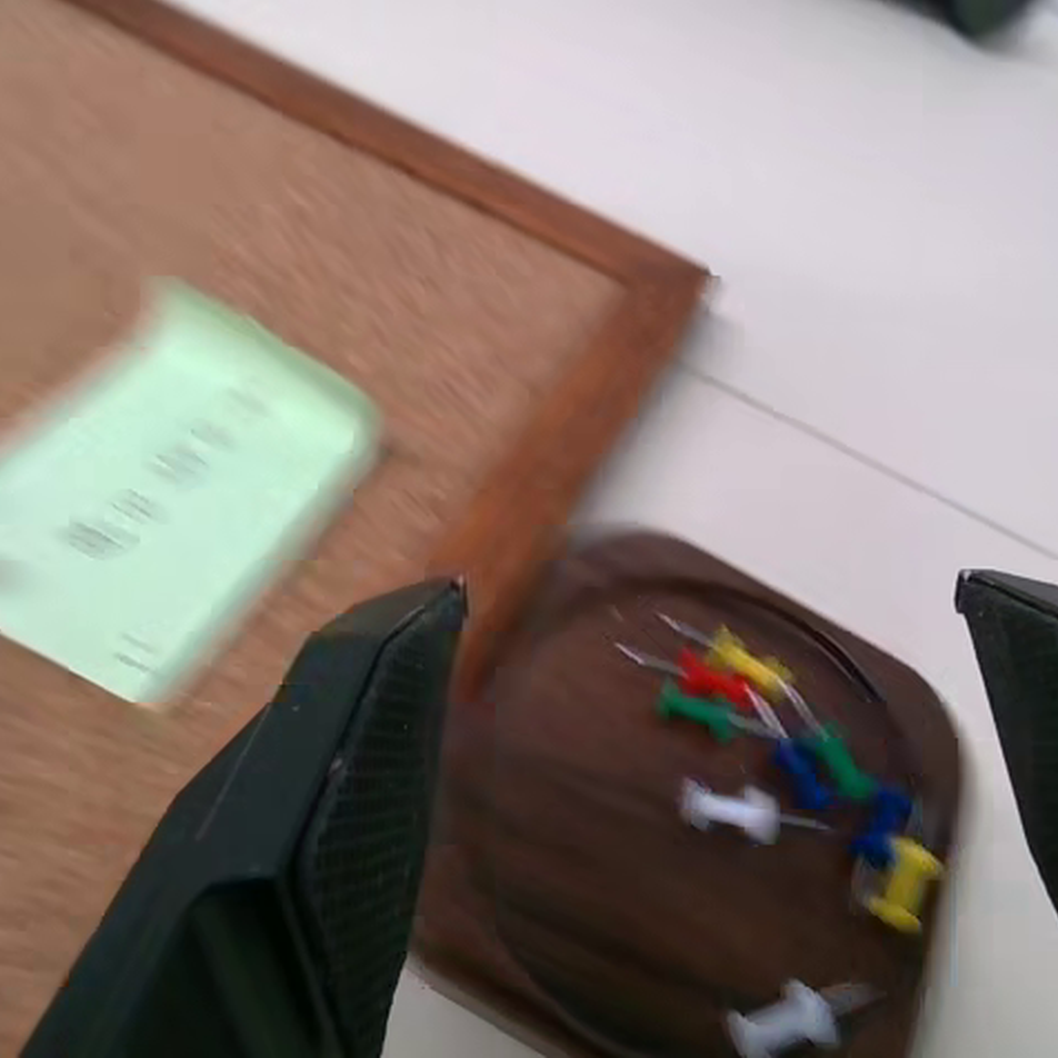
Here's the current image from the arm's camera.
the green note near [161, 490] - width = 75 mm
